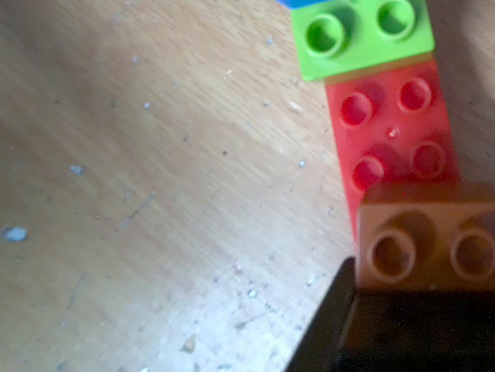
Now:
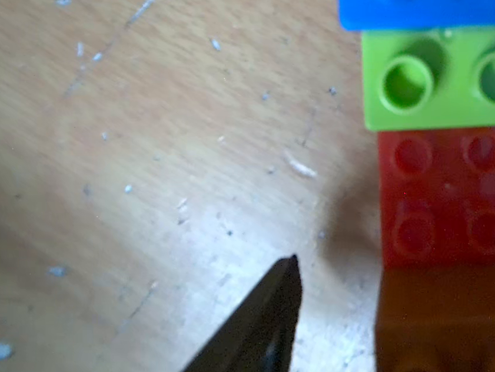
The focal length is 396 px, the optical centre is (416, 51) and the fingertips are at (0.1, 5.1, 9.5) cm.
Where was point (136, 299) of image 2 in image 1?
[138, 202]
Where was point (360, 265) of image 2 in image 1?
[331, 195]
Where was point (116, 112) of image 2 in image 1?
[148, 41]
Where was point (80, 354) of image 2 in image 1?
[82, 245]
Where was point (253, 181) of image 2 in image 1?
[250, 110]
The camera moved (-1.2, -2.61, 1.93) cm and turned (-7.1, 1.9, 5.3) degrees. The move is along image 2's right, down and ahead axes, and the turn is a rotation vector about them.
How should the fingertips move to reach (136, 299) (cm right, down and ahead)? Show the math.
In image 1: (138, 202)
Lens distortion: small
With the camera's turn undone = (138, 202) rotated by (7.1, -1.9, -5.3) degrees = (143, 176)
Shift in y = 176 - 299 = -123 px
Pixels from centre = 176 - 51 = 125 px
Depth = (focal length * move down - pixels from centre * move ahead) / shift = (396 * (-2.61) - 125 * 1.93) / (-123) = (-1033.56 - 241.25) / (-123) = -1274.81 / (-123) = 10.4 cm
Right of the camera ~ -7.4 cm
Down from the camera ~ 6.1 cm
From the fingertips = (right, down, depth) - fingertips = (-7.4, 6.1, 10.4) - (0.1, 5.1, 9.5) = (-7.5, 1.0, 0.9) cm
Between the fingers? no
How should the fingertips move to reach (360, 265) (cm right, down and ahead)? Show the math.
In image 1: (331, 195)
Lens distortion: small
With the camera's turn undone = (331, 195) rotated by (7.1, -1.9, -5.3) degrees = (332, 150)
Shift in y = 150 - 265 = -115 px
Pixels from centre = 150 - 51 = 99 px
Depth = (focal length * move down - pixels from centre * move ahead) / shift = (396 * (-2.61) - 99 * 1.93) / (-115) = (-1033.56 - 191.07) / (-115) = -1224.63 / (-115) = 10.6 cm
Right of the camera ~ -1.5 cm
Down from the camera ~ 5.3 cm
From the fingertips = (right, down, depth) - fingertips = (-1.5, 5.3, 10.6) - (0.1, 5.1, 9.5) = (-1.6, 0.2, 1.1) cm
Between the fingers? maybe
